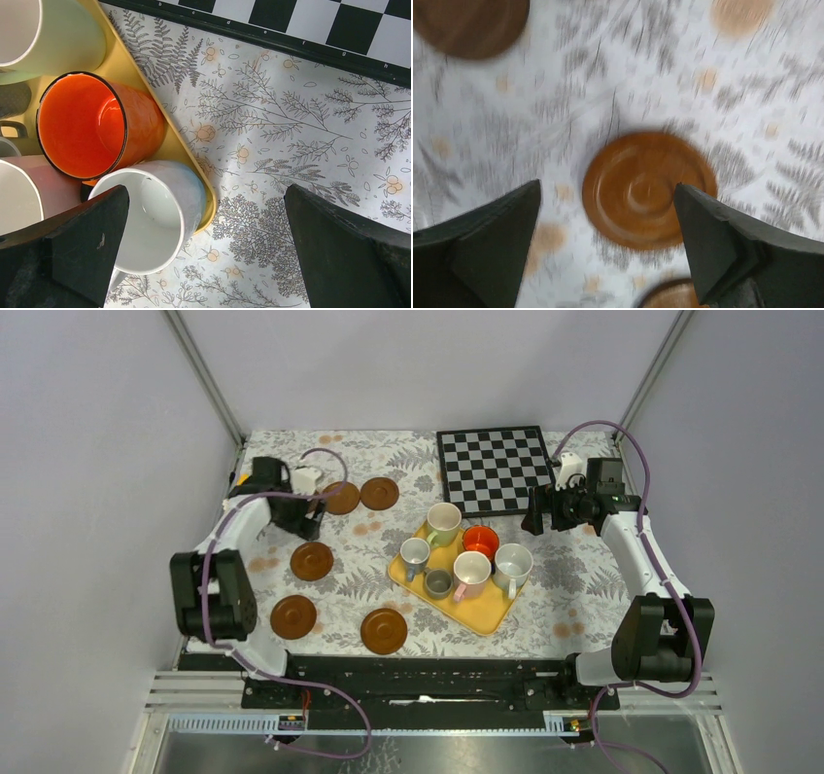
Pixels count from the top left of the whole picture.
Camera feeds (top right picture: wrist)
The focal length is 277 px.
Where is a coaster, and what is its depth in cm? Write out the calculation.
Pixel: (648, 189)
Edge pixels: (608, 240), (683, 139)
Apparent size = sqrt((683 - 608)^2 + (240 - 139)^2) = 126 px
True size ≈ 10.6 cm
Depth = focal length * true size / apparent size = 277 * 10.6 / 126 = 23.3 cm
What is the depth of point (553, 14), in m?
0.192
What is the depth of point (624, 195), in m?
0.227
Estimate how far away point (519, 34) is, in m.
0.193
